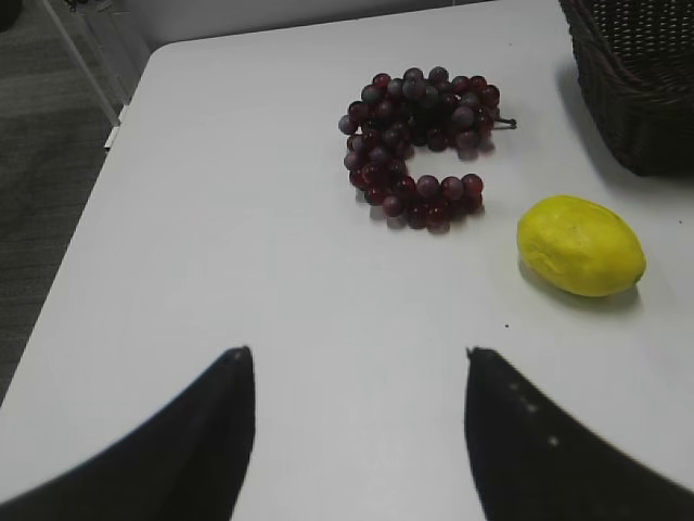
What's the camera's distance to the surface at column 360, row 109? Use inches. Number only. 17.9
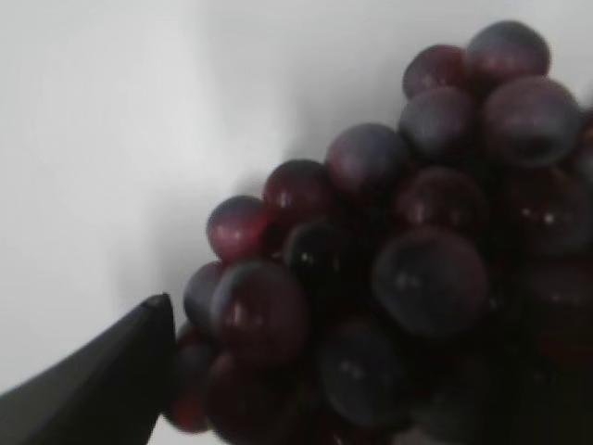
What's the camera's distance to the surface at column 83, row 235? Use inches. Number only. 5.6
